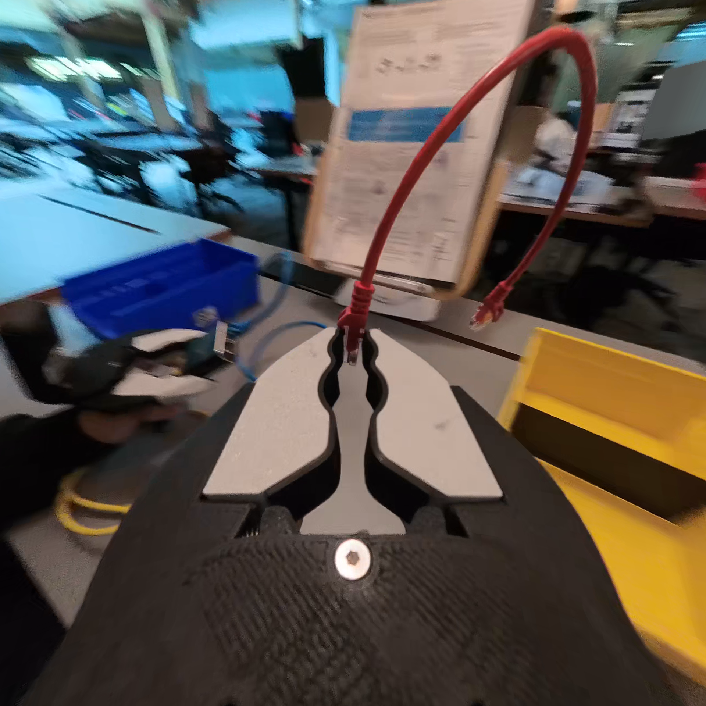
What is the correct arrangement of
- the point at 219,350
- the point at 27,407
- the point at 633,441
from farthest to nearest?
1. the point at 27,407
2. the point at 633,441
3. the point at 219,350

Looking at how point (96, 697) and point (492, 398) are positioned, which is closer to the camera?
point (96, 697)

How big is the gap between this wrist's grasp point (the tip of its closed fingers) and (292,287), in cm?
62.0

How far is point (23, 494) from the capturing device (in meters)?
0.307

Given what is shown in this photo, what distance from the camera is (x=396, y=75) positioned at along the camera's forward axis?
505 millimetres

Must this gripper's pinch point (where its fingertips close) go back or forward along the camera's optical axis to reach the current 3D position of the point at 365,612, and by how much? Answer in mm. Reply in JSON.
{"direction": "back", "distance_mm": 100}

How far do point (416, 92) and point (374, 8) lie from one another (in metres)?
0.180

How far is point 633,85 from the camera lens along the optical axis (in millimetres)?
1674

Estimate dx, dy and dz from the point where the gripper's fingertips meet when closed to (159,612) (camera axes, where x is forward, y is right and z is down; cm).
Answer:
(-10.1, -2.9, 4.7)

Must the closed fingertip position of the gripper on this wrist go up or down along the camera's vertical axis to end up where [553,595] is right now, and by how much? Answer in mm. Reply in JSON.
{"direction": "down", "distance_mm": 46}

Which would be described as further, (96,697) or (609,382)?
(609,382)

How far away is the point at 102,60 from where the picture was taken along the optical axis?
171.32 inches

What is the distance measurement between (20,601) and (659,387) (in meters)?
0.751

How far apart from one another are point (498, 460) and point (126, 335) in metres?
0.412

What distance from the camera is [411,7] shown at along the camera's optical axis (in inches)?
19.44

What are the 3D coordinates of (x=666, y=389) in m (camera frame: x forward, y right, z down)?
(0.373, 0.395, 0.047)

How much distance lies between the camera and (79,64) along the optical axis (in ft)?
13.802

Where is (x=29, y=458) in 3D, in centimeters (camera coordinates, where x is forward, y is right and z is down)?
(31.2, -34.1, 11.1)

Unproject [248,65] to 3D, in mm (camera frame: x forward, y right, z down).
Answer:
(4991, -1763, -4842)

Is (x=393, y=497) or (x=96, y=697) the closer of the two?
(x=96, y=697)

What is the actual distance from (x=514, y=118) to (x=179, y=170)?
3.406 meters

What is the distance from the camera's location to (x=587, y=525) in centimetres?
31.8

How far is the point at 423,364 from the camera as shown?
0.344 ft

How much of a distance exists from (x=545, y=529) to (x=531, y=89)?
1846mm

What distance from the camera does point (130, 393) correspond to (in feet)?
0.977

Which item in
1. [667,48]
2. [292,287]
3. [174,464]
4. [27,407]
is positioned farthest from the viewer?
[667,48]

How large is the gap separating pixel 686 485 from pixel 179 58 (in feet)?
24.752
